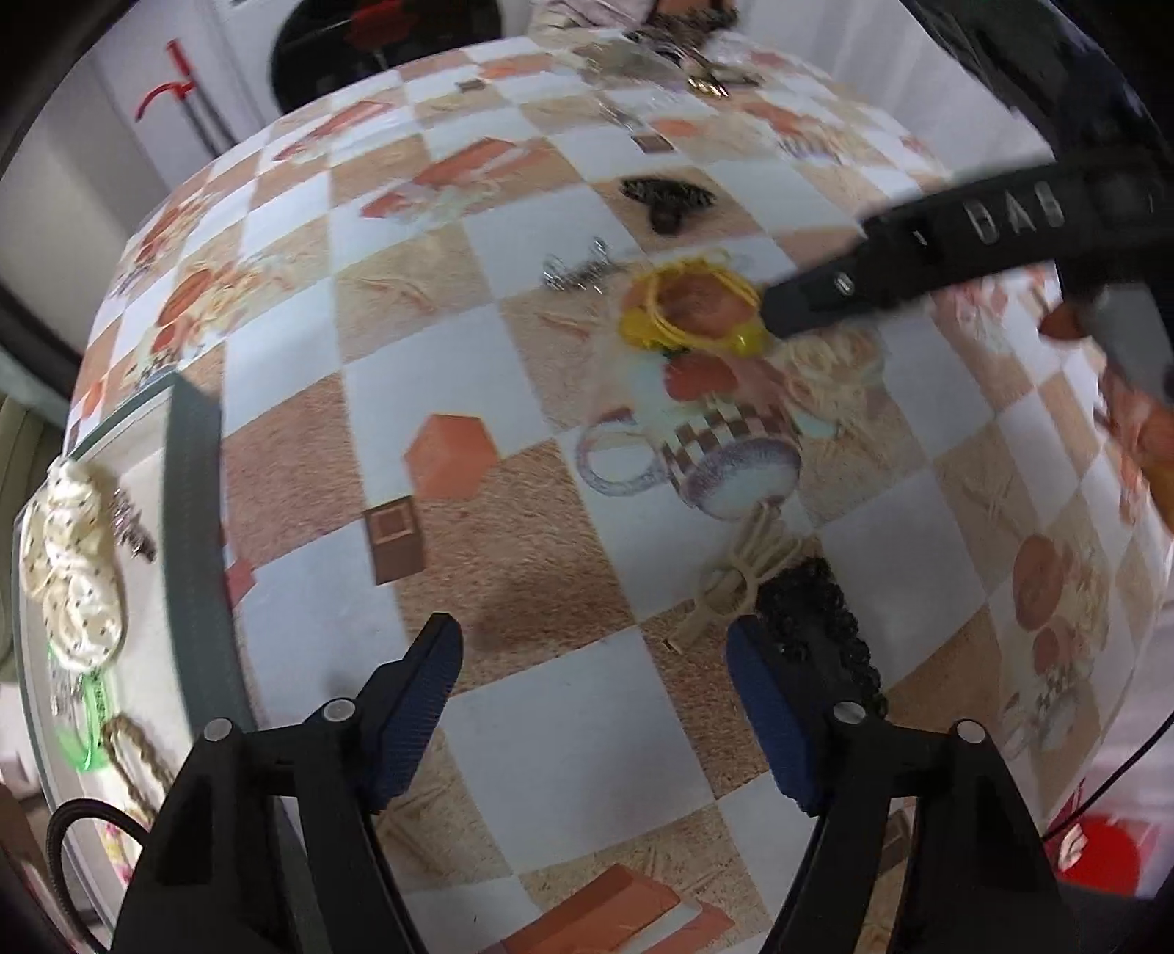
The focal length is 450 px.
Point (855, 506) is 0 centimetres above the table.
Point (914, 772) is 7 centimetres above the table.
